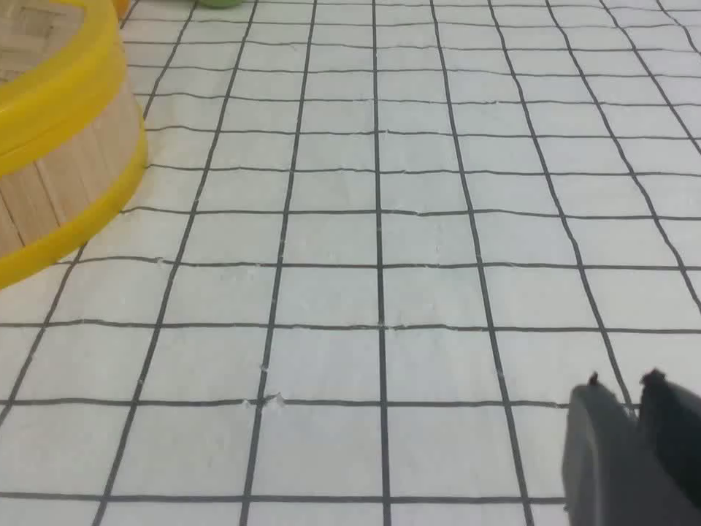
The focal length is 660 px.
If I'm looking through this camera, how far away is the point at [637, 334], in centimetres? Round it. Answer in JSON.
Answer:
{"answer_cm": 29}
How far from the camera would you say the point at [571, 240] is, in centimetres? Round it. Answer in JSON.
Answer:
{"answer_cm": 33}
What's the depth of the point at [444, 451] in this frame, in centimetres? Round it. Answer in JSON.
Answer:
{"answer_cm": 24}
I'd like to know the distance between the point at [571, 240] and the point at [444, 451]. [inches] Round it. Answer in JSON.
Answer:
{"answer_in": 6}
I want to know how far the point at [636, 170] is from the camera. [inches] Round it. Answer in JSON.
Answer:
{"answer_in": 15}
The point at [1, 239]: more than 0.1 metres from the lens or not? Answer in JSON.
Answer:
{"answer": true}
